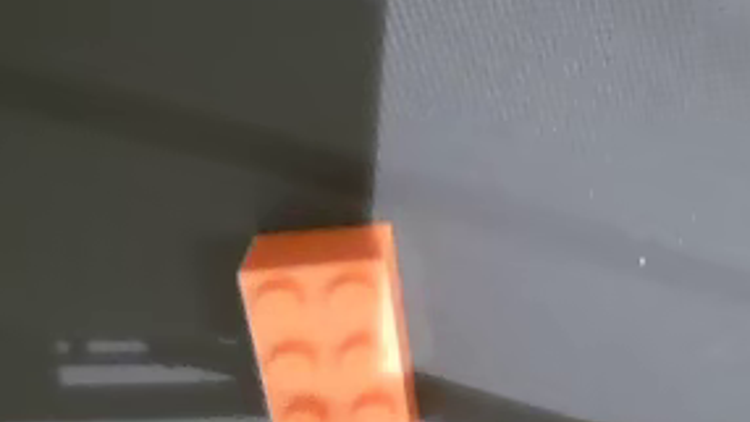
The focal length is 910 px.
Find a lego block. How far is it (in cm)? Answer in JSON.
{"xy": [323, 287], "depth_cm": 10.5}
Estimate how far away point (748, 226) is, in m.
0.114
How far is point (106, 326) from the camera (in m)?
0.122
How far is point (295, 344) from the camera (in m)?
0.108
